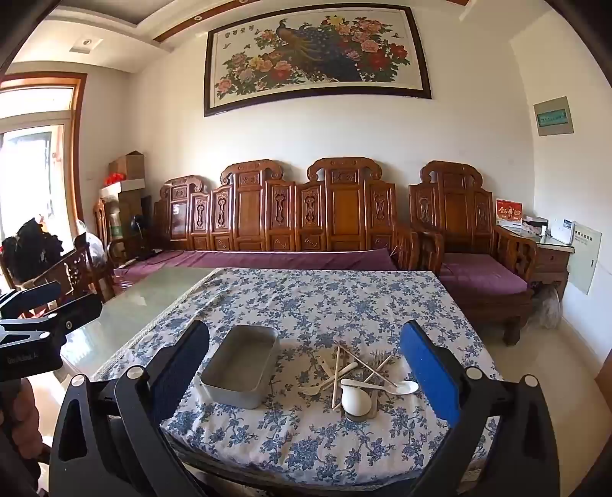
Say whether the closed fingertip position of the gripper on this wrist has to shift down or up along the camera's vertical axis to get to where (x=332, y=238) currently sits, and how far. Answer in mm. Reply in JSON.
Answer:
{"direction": "up", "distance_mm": 173}

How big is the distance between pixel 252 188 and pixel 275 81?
0.900 m

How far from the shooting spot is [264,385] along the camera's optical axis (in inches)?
16.03

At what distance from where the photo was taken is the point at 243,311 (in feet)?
2.376

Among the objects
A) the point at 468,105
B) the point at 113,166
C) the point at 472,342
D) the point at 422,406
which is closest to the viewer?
the point at 422,406

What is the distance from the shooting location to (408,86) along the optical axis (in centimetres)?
126.9

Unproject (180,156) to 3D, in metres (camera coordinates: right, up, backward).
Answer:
(-1.134, 0.930, -1.799)

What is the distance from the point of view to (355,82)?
4.409 ft

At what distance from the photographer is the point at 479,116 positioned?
1.206 meters

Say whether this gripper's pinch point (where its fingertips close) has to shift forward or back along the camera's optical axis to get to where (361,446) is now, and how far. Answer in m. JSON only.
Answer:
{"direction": "forward", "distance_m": 0.157}

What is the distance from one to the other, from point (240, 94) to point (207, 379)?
195.8cm

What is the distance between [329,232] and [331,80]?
1167mm

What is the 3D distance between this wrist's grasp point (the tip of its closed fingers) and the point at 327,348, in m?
0.458

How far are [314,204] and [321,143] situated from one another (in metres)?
0.464

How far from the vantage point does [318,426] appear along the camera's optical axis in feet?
1.100

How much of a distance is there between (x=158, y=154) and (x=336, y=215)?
5.954ft

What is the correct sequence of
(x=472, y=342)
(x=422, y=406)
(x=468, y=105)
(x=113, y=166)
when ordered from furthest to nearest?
(x=113, y=166)
(x=468, y=105)
(x=472, y=342)
(x=422, y=406)

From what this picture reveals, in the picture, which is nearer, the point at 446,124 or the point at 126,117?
the point at 446,124

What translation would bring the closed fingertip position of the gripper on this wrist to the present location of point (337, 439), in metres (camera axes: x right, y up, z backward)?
(0.053, -0.267, -0.177)

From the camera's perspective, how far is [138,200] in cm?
183.0

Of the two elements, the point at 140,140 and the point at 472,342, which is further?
the point at 140,140

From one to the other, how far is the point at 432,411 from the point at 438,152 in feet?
5.527

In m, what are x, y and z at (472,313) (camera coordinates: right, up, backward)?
(0.852, -0.283, -0.954)

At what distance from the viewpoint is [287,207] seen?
1.675 meters

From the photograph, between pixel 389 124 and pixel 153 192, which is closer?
pixel 389 124

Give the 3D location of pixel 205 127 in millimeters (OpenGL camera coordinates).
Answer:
(-853, 1121, -1676)

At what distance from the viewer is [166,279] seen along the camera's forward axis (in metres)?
0.988
